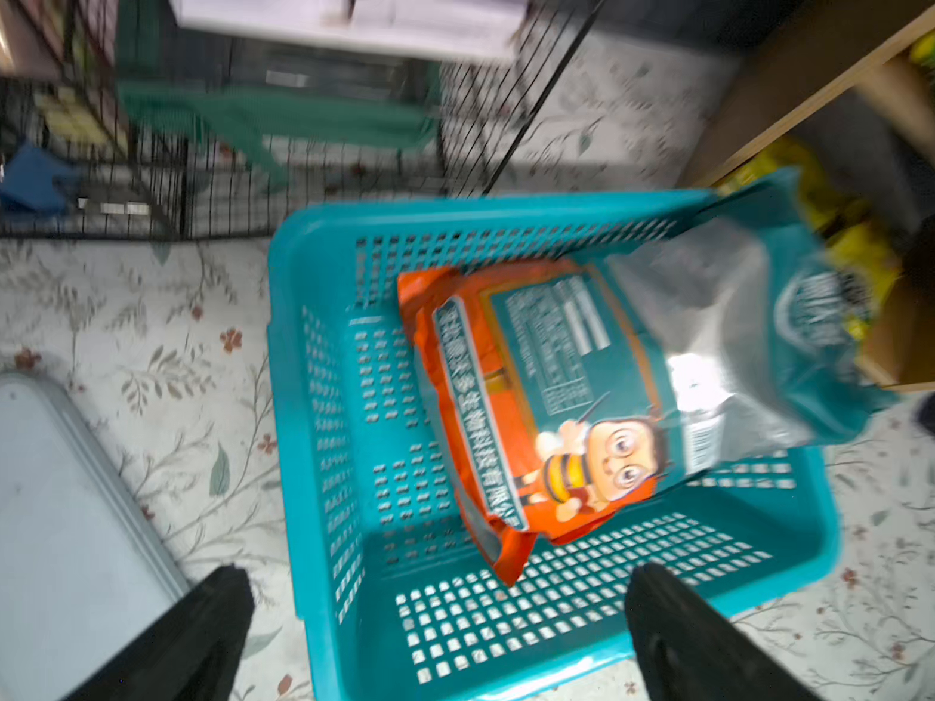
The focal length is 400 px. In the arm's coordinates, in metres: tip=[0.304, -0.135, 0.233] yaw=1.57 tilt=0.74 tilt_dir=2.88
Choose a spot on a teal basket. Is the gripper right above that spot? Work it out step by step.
Teal basket: pixel (423, 639)
Spot straight below the gripper: (366, 499)
Offset right in the picture ≈ 0.032 m
Offset up in the picture ≈ -0.071 m
Picture right, in the arm's axes = (cos(yaw), sin(yaw)) = (cos(1.57), sin(1.57)) = (0.001, 1.000)
Picture up, in the arm's axes = (-sin(yaw), cos(yaw)) = (-1.000, 0.001)
Move = offset right × picture right + offset up × picture up = 0.032 × (0.001, 1.000) + (-0.071) × (-1.000, 0.001) = (0.071, 0.032) m
Goal = tip + move = (0.304, -0.135) + (0.071, 0.032) = (0.375, -0.103) m
Distance to move = √(0.071² + 0.032²) = 0.078 m
Lined up (within 0.02 m)? 0.078 ≥ 0.02, so no
